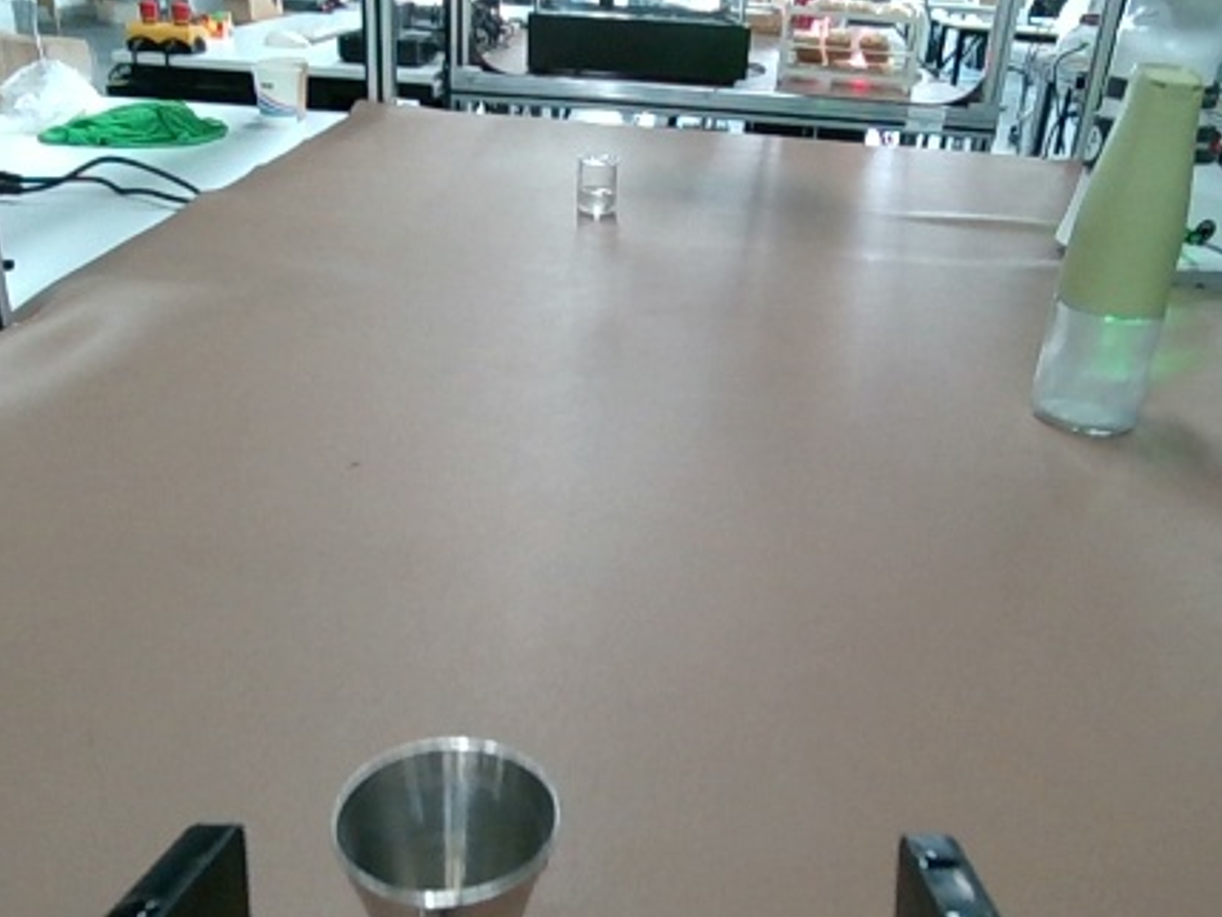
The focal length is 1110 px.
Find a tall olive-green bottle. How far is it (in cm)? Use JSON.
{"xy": [1132, 212], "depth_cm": 70.1}
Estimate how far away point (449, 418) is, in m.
0.710
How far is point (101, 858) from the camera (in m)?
0.364
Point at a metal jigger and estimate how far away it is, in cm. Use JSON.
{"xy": [446, 821], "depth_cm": 24.9}
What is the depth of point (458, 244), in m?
1.090
